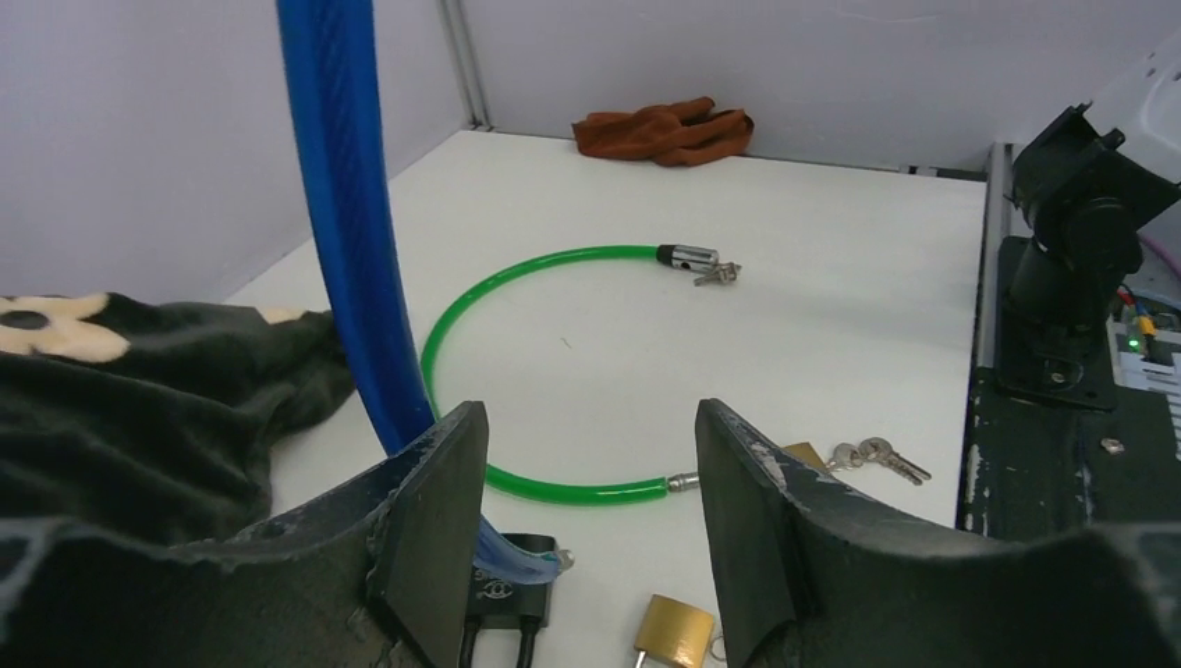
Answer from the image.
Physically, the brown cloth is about 227 mm in length.
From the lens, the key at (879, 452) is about 399 mm away.
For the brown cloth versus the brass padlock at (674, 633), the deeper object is the brown cloth.
